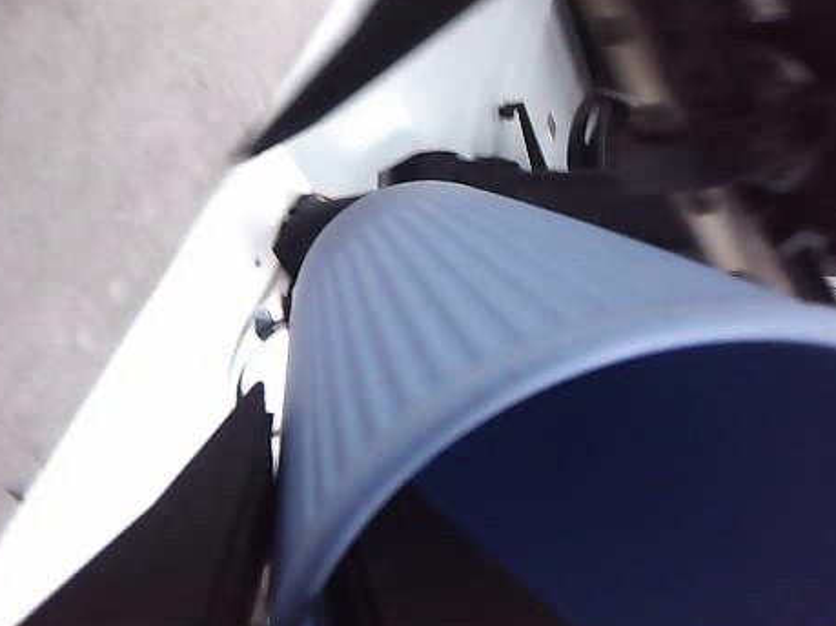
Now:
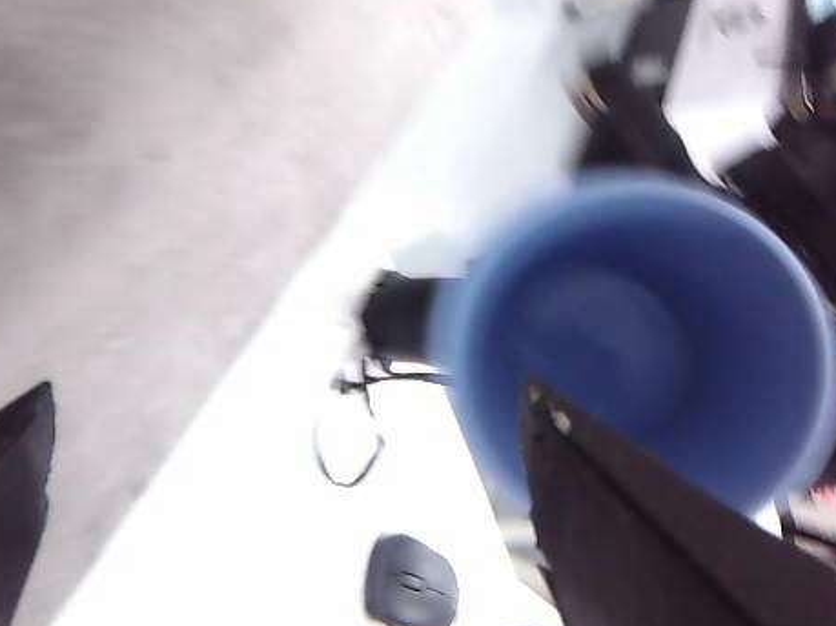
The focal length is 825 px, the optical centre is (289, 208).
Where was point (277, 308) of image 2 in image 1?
[176, 259]
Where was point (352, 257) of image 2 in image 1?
[263, 187]
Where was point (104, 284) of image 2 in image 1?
out of view
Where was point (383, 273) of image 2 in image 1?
[297, 198]
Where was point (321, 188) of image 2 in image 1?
[215, 118]
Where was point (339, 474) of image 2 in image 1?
hidden
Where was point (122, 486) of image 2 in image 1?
[1, 490]
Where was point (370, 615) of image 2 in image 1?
hidden
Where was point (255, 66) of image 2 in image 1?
out of view
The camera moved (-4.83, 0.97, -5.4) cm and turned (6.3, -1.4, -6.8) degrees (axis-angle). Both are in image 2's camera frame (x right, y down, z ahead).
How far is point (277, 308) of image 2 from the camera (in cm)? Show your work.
Match in image 1: (176, 259)
Lens distortion: small
Corrected for the turn = (176, 259) rotated by (-6.3, 1.4, 6.8) degrees = (185, 338)
Parallax in x = 185 - 277 = -92 px
Pixels from centre = 185 - 289 = -104 px
Depth = (focal length * move right - pixels from centre * move ahead) / parallax = (825 * (-4.83) - (-104) * (-5.4)) / (-92) = (-3984.75 - 561.6) / (-92) = -4546.35 / (-92) = 49.4 cm
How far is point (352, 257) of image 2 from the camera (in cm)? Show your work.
Match in image 1: (263, 187)
Lens distortion: small
Corrected for the turn = (263, 187) rotated by (-6.3, 1.4, 6.8) degrees = (280, 276)
Parallax in x = 280 - 352 = -72 px
Pixels from centre = 280 - 289 = -9 px
Depth = (focal length * move right - pixels from centre * move ahead) / parallax = (825 * (-4.83) - (-9) * (-5.4)) / (-72) = (-3984.75 - 48.6) / (-72) = -4033.35 / (-72) = 56.0 cm
